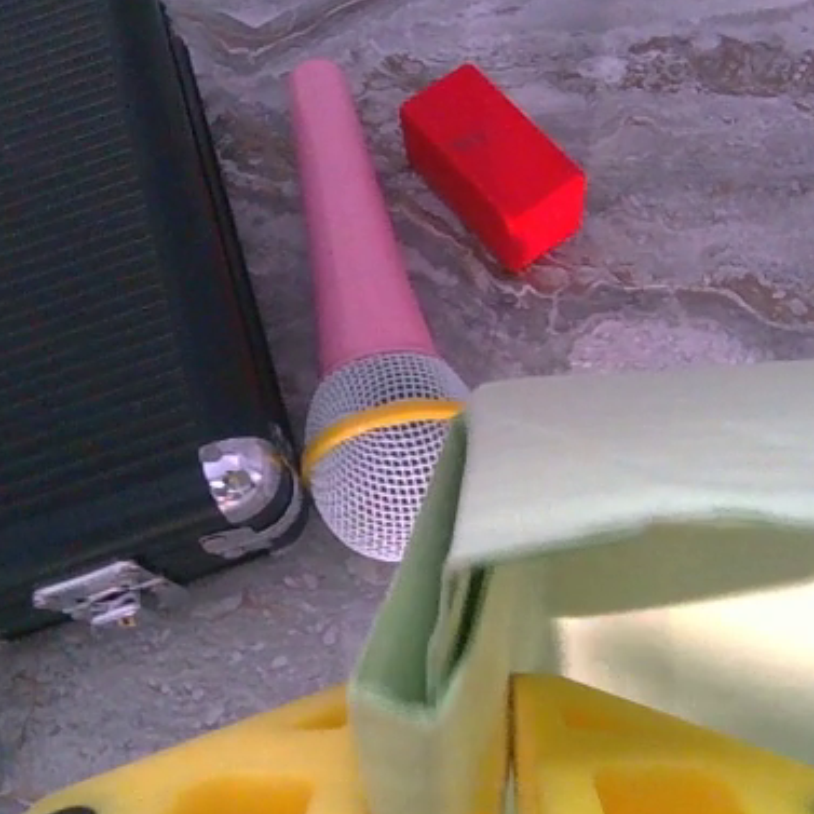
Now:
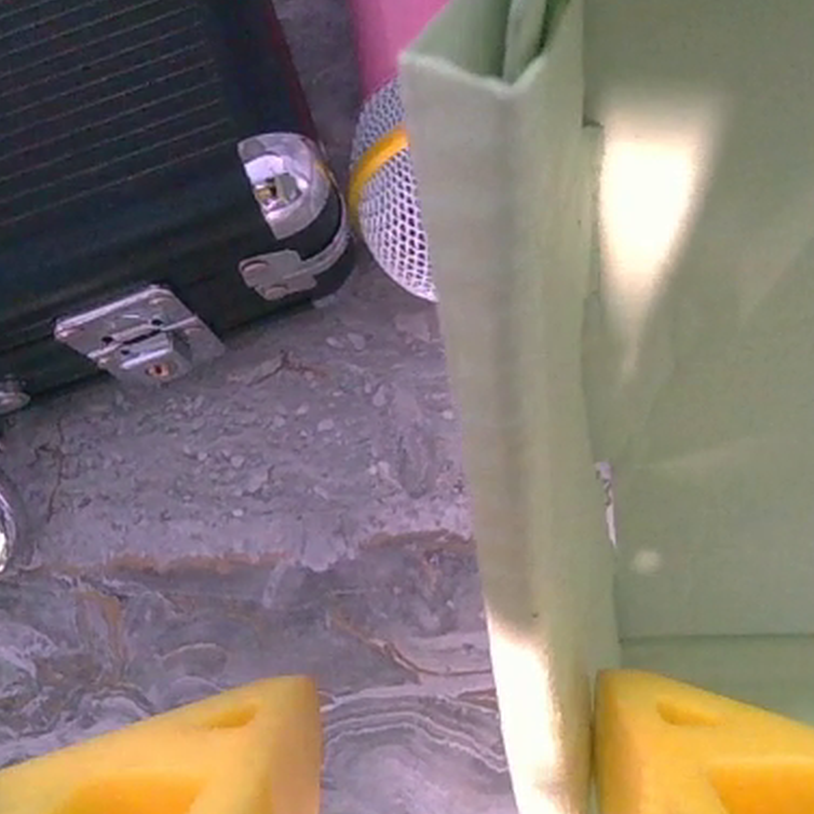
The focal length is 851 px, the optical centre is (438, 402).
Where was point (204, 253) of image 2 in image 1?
[167, 535]
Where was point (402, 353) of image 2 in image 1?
[351, 594]
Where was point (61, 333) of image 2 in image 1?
[39, 602]
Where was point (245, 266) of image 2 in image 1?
[204, 541]
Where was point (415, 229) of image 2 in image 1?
[364, 506]
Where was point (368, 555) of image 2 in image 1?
hidden
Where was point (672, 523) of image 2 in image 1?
hidden
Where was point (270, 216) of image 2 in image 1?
[226, 506]
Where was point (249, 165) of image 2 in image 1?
[207, 466]
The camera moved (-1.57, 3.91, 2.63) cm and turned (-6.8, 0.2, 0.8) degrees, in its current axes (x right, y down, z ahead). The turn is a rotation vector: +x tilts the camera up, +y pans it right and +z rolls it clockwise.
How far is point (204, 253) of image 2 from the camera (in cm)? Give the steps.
In image 1: (167, 535)
Lens distortion: small
Corrected for the turn = (167, 535) rotated by (6.8, -0.2, -0.8) degrees = (168, 437)
Parallax in y = 437 - 253 = 184 px
Pixels from centre = 437 - 402 = 35 px
Depth = (focal length · move down - pixels from centre · move ahead) / parallax = (851 · 3.91 - 35 · 2.63) / 184 = (3327.41 - 92.05) / 184 = 3235.36 / 184 = 17.6 cm
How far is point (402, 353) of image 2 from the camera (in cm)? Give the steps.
In image 1: (351, 594)
Lens distortion: small
Corrected for the turn = (351, 594) rotated by (6.8, -0.2, -0.8) degrees = (352, 491)
Parallax in y = 491 - 353 = 138 px
Pixels from centre = 491 - 402 = 89 px
Depth = (focal length · move down - pixels from centre · move ahead) / parallax = (851 · 3.91 - 89 · 2.63) / 138 = (3327.41 - 234.07) / 138 = 3093.34 / 138 = 22.4 cm
